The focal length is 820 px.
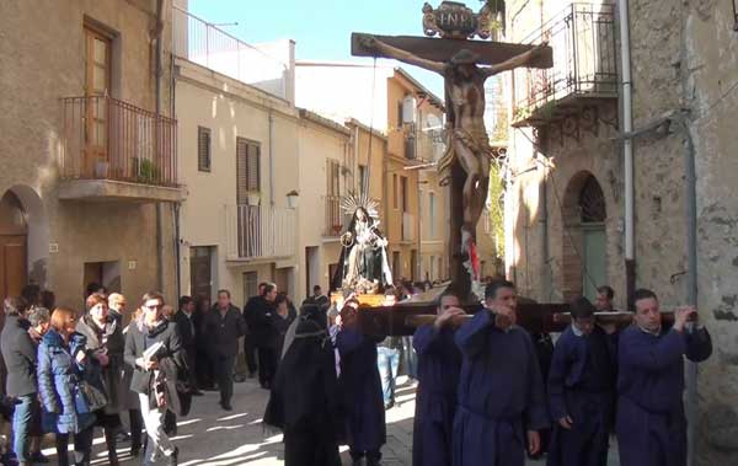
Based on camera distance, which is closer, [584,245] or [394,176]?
[584,245]

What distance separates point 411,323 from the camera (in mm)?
6098

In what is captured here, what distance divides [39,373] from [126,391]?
1425 mm

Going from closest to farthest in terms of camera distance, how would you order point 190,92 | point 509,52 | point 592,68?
point 509,52 < point 592,68 < point 190,92

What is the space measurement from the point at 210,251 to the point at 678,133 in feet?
33.1

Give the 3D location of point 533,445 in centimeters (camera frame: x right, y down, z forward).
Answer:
(106, 137, 529)

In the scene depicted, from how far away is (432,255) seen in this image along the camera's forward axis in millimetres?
34938

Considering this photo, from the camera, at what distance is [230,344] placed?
37.5 ft

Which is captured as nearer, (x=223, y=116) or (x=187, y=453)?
(x=187, y=453)

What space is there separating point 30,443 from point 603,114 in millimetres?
7833

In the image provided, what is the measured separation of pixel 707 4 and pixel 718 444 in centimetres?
416

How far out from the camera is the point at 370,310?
6801 millimetres

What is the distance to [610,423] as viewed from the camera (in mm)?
6180

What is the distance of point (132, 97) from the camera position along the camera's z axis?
1302cm

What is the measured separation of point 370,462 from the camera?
311 inches

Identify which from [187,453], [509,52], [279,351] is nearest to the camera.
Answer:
[509,52]

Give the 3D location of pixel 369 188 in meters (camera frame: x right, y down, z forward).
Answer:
(0.02, -1.47, 27.31)

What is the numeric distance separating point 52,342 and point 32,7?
526 cm

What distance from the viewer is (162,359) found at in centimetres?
761

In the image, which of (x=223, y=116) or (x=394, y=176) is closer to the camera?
(x=223, y=116)

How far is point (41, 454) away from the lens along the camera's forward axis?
8.14 metres

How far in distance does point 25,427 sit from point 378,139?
22470 mm

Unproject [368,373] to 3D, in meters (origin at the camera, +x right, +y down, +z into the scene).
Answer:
(-0.01, 1.36, 8.00)
